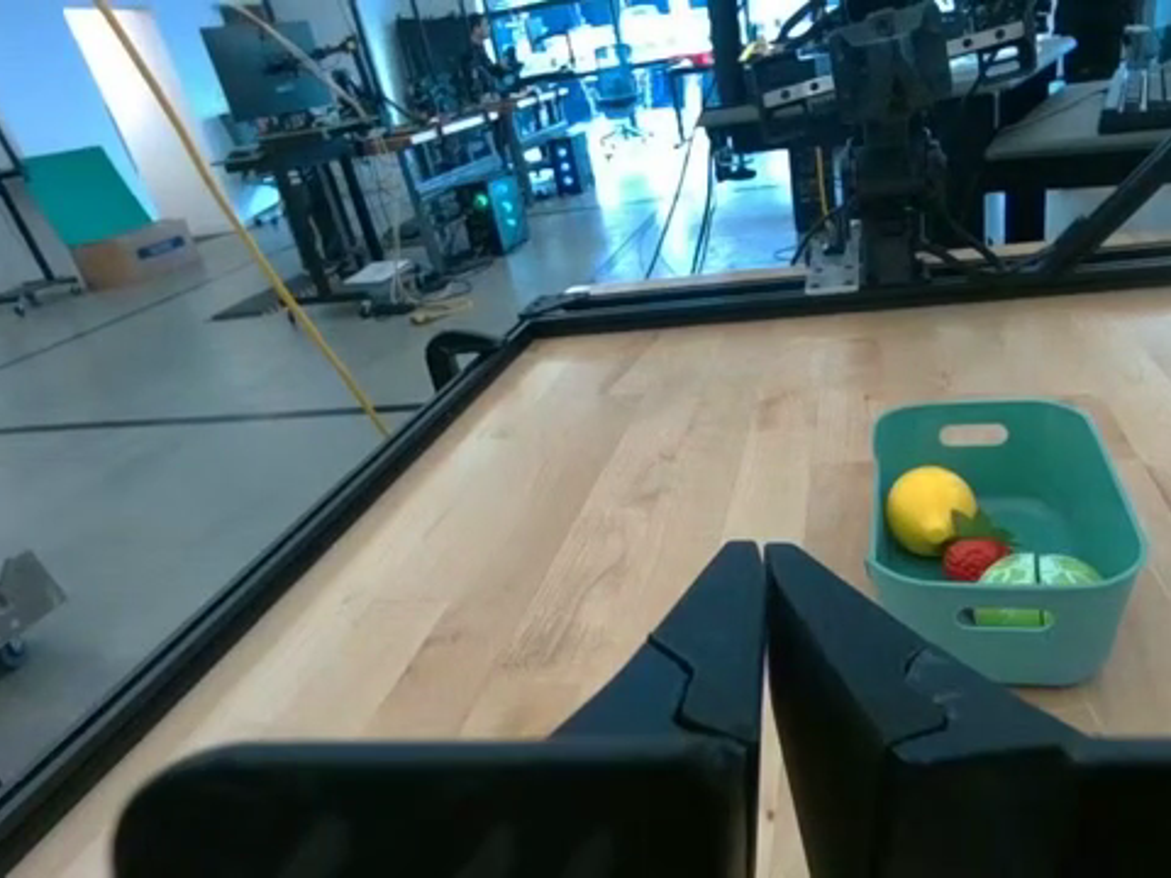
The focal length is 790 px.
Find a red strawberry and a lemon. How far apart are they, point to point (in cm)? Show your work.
Red strawberry: at (972, 552), depth: about 34.4 cm
Lemon: at (928, 496), depth: about 37.0 cm
Difference in the image plane: about 2.6 cm
Depth difference = 37.0 - 34.4 = 2.6 cm
Distance = sqrt(difference in the image plane^2 + depth difference^2) = sqrt(2.6^2 + 2.6^2) = 3.7 cm
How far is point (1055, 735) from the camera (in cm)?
5.7
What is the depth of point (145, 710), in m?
0.370
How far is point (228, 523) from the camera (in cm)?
222.2
